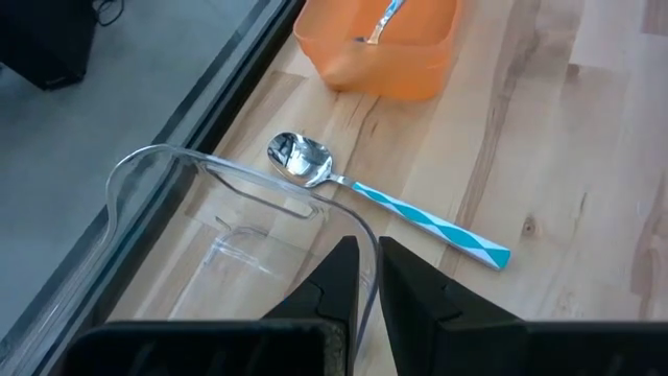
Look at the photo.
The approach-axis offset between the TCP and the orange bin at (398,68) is 18.3 cm.
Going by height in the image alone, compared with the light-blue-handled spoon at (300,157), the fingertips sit lower.
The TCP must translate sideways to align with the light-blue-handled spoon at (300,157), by 4.1 cm to the left.
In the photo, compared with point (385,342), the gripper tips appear higher.
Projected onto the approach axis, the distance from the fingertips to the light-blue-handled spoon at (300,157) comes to 17.1 cm.
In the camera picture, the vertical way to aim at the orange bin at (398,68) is up.
